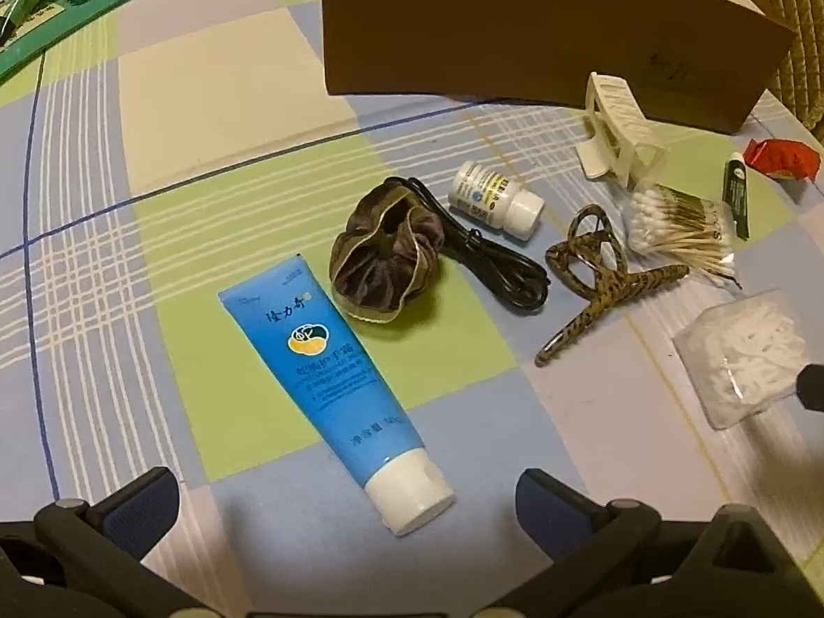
Prompt: How wide is the blue hand-cream tube, so I know how far to open the claw in millimeters?
Response: The blue hand-cream tube: about 34 millimetres.

